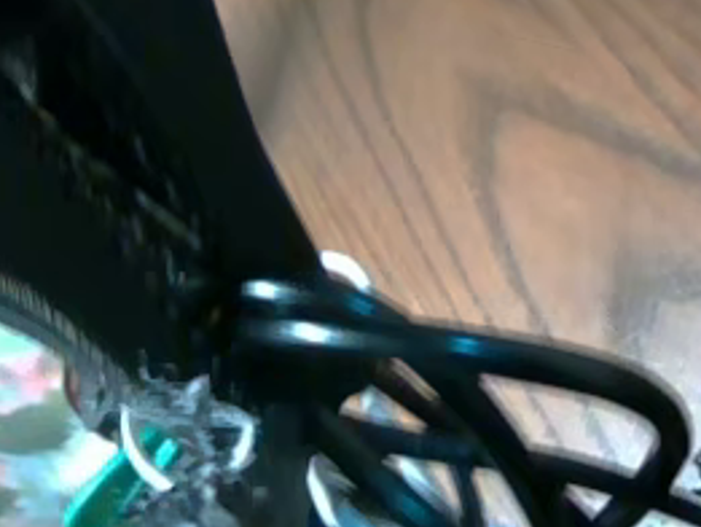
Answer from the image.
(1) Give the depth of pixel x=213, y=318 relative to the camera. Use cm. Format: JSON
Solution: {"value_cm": 9.9}
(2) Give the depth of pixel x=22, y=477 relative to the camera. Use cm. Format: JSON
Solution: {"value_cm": 149.9}
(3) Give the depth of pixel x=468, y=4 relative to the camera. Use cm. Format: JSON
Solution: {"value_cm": 32.7}
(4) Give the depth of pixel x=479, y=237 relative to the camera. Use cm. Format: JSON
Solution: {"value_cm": 30.0}
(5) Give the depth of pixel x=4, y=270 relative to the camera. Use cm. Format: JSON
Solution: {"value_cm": 8.8}
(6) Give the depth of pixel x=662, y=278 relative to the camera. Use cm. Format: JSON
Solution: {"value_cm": 24.3}
